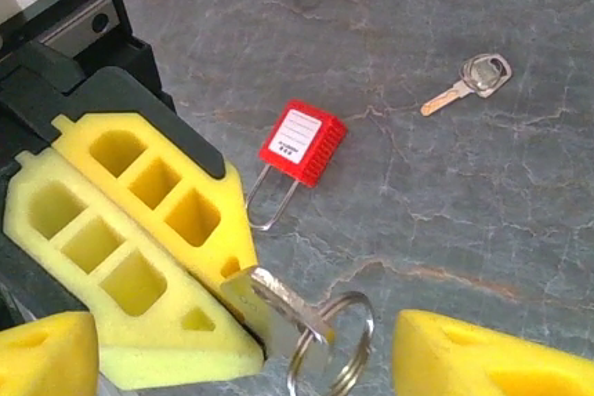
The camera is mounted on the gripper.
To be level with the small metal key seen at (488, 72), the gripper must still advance 9 in.
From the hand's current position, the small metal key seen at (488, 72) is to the right.
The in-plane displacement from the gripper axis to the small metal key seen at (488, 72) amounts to 5 in to the right and 1 in down.
